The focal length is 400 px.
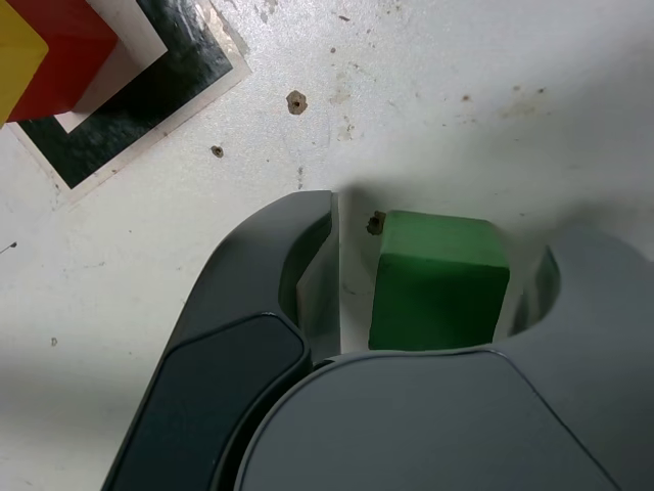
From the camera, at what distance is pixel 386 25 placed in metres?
0.134

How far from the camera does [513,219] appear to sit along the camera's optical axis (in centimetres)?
15.2

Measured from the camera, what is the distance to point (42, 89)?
138 mm

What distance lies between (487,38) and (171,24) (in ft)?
0.370

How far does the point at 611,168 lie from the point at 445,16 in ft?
0.257

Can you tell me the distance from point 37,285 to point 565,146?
0.257 metres

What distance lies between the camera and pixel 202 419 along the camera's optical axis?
0.200 feet

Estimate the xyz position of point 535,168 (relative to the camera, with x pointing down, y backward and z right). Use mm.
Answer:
(-28, -143, 77)

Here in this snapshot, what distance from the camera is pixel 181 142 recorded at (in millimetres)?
165

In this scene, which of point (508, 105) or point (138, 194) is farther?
point (138, 194)

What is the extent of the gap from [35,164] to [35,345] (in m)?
0.115

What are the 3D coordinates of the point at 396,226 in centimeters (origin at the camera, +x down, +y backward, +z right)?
(-0.7, -14.3, 2.6)

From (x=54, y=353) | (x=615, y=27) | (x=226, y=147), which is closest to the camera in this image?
(x=615, y=27)

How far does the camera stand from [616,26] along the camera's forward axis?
0.123 metres

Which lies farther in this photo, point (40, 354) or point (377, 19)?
point (40, 354)

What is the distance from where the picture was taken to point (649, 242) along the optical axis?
146 mm

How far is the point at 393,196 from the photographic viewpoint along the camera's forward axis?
157 millimetres

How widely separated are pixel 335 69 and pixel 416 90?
0.030m

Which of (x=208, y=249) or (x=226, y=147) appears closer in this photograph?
(x=226, y=147)

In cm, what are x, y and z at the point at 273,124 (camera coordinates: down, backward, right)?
(-4.7, -15.5, -2.0)

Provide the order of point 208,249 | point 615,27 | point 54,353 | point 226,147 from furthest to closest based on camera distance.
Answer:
point 54,353
point 208,249
point 226,147
point 615,27

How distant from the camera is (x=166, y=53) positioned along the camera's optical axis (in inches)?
5.96

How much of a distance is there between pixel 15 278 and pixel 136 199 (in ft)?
0.318
